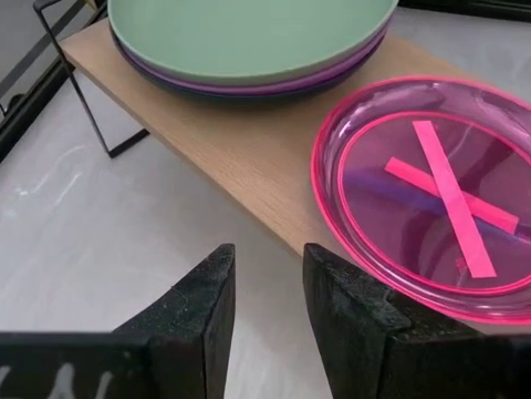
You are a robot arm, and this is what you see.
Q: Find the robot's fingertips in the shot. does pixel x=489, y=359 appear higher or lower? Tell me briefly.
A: In the shot, pixel x=489, y=359 appears lower than the robot's fingertips.
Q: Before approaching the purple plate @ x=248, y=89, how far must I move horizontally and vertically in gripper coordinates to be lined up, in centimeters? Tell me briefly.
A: Move 0.5 cm to the left and 4.7 cm up.
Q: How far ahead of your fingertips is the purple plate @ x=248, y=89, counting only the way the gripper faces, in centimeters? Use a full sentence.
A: For the fingertips to be even with the purple plate @ x=248, y=89, the arm must advance 12.2 cm.
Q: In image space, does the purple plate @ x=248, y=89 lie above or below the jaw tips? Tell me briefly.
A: In the 2D image, the purple plate @ x=248, y=89 is above the jaw tips.
